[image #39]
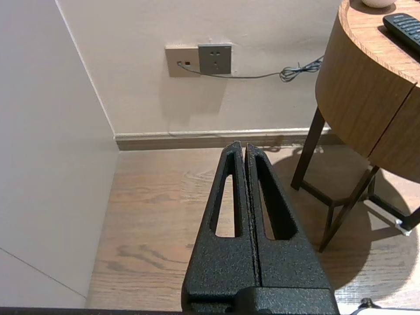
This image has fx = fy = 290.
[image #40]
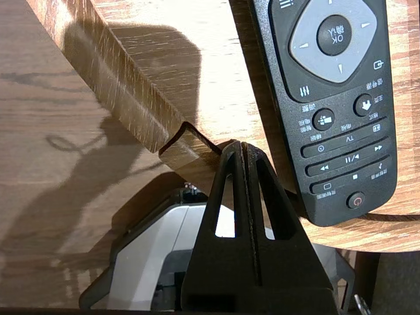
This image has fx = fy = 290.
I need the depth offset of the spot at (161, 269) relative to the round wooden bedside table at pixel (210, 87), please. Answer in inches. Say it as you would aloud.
Seventeen inches
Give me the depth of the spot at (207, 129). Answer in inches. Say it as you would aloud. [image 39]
Forty-three inches
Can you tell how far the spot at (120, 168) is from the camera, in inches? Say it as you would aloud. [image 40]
Twenty-eight inches
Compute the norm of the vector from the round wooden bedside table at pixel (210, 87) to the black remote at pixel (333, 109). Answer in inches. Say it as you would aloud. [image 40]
Two inches
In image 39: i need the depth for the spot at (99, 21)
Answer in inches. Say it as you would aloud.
Twenty-nine inches
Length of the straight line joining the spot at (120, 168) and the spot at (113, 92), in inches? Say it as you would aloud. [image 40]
Twenty-five inches
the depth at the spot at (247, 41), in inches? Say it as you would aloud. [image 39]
Thirty-one inches
